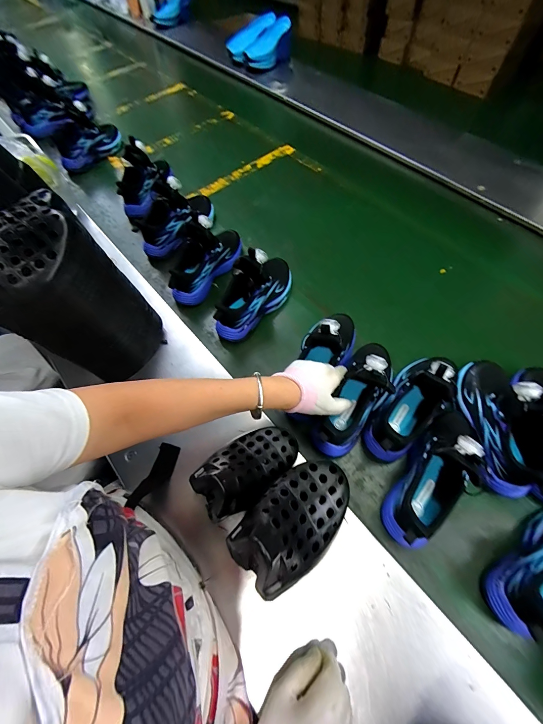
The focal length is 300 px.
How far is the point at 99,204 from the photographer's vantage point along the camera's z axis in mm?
784

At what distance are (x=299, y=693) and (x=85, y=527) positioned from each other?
0.315m

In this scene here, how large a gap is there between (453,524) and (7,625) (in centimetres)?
51.5

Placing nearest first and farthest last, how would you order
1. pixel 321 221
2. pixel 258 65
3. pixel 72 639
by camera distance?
pixel 72 639 < pixel 321 221 < pixel 258 65

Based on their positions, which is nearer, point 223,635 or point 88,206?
point 223,635

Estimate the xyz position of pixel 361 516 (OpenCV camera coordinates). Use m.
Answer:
(0.136, 0.233, 0.458)

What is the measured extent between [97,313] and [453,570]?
61.5 cm

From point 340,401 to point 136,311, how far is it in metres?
0.347

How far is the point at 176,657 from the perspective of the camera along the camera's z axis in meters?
0.223

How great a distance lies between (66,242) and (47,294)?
0.212ft

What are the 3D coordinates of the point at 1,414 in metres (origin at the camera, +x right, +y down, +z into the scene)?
(-0.197, 0.039, 0.222)

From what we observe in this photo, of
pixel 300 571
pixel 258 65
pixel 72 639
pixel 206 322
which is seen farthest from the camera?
pixel 258 65

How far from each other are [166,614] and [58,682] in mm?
107

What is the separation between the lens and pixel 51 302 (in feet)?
1.194

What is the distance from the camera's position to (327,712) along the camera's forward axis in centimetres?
31.2

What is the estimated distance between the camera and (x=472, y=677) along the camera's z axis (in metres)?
0.353

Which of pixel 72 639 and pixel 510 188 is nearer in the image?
pixel 72 639

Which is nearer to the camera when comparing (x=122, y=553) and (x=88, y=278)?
(x=122, y=553)

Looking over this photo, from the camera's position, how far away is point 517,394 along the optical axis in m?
0.425

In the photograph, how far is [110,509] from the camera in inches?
9.41

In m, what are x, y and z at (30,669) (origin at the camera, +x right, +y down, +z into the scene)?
(-0.121, 0.154, 0.152)

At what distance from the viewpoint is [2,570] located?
0.537 feet

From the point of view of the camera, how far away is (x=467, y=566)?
0.431 metres
